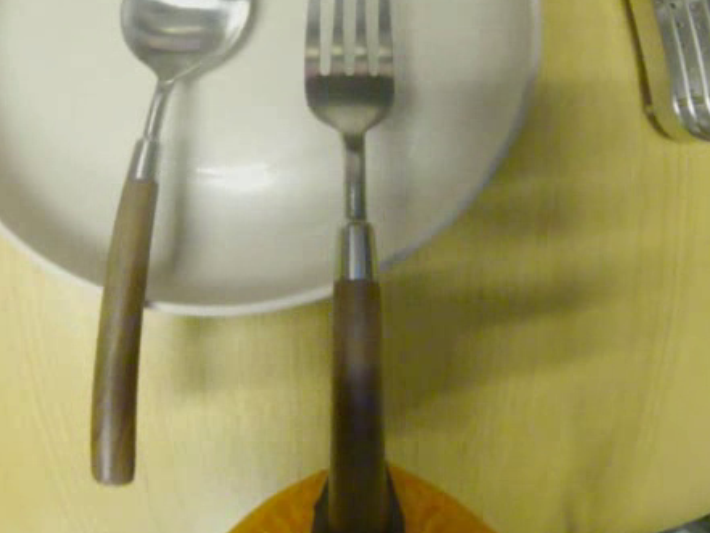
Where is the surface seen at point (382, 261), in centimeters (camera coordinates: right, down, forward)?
(0.8, -0.2, 15.1)

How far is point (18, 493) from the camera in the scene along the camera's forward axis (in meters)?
0.187

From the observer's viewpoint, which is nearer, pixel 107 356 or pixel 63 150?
pixel 107 356

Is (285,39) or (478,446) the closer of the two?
(285,39)

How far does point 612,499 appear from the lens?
0.224 meters

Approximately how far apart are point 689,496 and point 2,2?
0.428 meters

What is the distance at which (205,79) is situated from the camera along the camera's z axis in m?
0.163

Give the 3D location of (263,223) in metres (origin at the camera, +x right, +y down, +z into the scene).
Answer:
(-0.030, -0.016, 0.169)

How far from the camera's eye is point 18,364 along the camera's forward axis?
0.582 ft

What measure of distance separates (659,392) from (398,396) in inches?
5.11

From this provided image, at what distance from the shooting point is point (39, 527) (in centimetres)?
19.1

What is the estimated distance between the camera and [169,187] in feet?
0.545

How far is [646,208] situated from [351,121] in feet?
0.455

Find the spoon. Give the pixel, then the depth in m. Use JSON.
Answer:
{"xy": [148, 185], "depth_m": 0.139}

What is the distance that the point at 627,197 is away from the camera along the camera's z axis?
195 mm

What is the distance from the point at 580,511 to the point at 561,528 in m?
0.015

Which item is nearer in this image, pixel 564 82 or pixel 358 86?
pixel 358 86

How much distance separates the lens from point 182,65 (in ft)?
0.498

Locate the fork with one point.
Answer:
[351,150]
